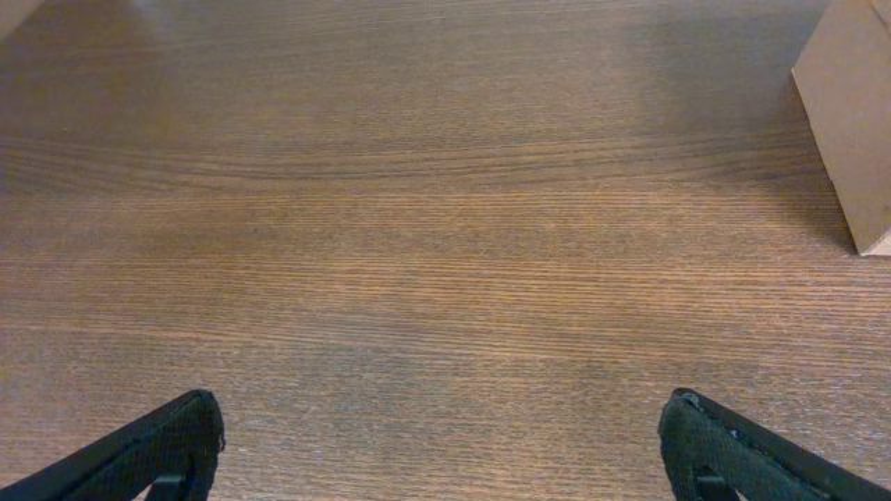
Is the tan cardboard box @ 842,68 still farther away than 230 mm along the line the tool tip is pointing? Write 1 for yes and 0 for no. 0
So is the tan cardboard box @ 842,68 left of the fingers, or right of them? right
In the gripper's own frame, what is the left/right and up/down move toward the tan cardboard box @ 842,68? 194 mm to the right, 56 mm up
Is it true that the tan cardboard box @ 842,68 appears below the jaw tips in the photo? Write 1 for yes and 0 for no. 0
